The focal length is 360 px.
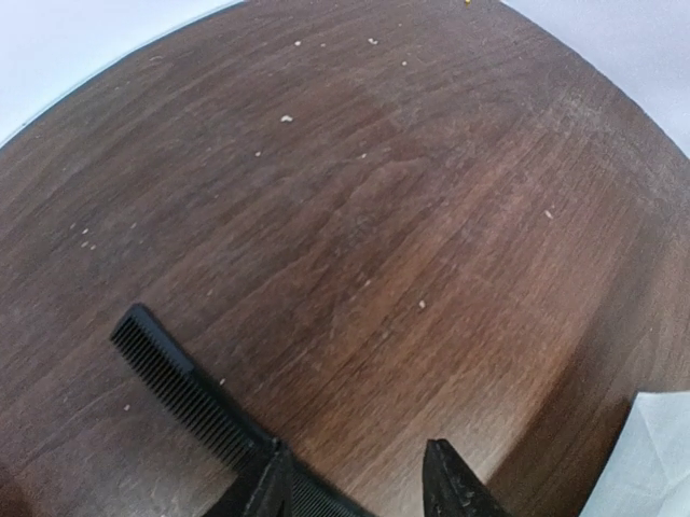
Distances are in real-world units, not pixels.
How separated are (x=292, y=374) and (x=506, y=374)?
0.102 meters

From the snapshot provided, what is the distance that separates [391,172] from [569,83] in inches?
8.99

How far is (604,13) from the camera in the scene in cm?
27.5

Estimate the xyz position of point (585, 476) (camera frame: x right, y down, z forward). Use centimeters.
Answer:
(12.4, 11.1, 14.5)

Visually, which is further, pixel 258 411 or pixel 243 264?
pixel 243 264

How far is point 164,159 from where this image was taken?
0.187m

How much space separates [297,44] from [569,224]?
233 mm

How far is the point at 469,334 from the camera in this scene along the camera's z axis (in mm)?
169

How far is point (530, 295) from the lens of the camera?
18.1cm

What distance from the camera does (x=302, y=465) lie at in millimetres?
139

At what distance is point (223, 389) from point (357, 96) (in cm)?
19.2

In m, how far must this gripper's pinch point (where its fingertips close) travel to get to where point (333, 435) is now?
0.056

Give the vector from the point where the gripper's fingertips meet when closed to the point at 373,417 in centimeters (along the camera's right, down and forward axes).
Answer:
(0.7, 1.2, 5.7)

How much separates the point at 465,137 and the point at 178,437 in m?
0.234

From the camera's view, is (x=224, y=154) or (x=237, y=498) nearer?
(x=237, y=498)

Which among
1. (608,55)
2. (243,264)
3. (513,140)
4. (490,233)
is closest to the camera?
(243,264)

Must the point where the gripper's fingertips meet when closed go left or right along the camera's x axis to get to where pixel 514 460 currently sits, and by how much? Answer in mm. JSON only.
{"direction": "right", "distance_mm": 76}

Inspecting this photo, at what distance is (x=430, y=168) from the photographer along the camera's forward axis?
20.4 centimetres

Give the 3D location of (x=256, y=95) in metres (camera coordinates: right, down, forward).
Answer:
(-0.064, -0.114, 0.213)

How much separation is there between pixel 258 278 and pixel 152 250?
59 millimetres

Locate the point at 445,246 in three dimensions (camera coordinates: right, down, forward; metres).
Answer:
(0.048, -0.012, 0.185)

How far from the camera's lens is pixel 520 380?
6.40 inches

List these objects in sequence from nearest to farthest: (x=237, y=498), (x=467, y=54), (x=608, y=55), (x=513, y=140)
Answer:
(x=237, y=498) < (x=513, y=140) < (x=467, y=54) < (x=608, y=55)

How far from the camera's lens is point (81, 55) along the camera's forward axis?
0.690ft

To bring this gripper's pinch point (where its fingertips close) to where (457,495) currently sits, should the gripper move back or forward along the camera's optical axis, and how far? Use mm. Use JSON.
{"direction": "back", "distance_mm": 28}

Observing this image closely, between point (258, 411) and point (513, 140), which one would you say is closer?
point (258, 411)

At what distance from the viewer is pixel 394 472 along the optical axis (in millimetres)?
141
